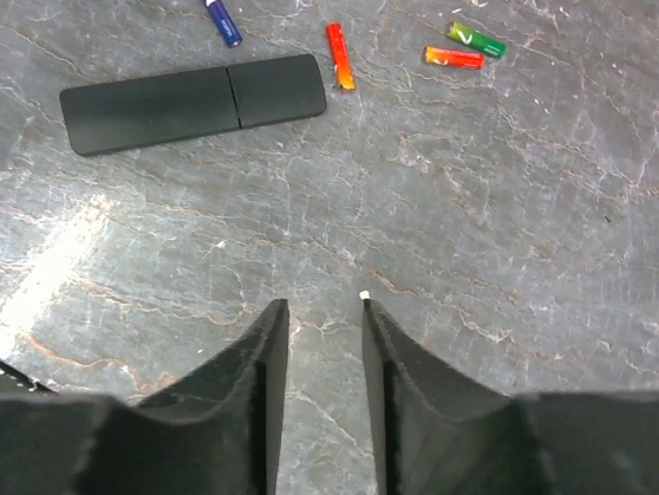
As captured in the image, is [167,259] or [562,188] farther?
[562,188]

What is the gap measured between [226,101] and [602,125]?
0.927ft

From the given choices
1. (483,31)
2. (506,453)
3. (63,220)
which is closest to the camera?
(506,453)

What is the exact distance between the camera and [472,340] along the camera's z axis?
1.059 feet

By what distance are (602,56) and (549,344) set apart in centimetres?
22.5

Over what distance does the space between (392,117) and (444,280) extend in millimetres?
117

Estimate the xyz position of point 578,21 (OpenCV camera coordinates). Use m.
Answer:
(0.189, -0.172, 0.350)

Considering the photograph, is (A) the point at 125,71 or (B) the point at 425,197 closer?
(A) the point at 125,71

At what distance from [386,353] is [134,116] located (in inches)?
9.00

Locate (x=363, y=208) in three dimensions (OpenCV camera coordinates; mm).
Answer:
(22, -26, 307)

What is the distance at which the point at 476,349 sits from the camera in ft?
1.06

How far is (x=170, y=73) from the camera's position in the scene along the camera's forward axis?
27.1 cm

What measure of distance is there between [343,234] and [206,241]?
0.286 feet

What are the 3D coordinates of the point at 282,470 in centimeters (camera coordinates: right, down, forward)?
(-3.0, 14.2, 29.1)

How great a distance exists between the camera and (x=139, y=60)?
10.95 inches

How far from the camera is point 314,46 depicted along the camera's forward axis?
303mm

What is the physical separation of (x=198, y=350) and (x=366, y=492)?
0.479 ft

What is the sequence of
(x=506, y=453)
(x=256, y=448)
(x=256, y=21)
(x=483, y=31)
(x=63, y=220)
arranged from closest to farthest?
(x=506, y=453) < (x=256, y=448) < (x=63, y=220) < (x=256, y=21) < (x=483, y=31)

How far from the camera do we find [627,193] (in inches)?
14.03

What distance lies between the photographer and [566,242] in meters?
0.34

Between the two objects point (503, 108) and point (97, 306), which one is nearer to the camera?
point (97, 306)

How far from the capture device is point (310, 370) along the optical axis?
11.66 inches

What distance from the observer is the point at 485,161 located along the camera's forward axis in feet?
1.08
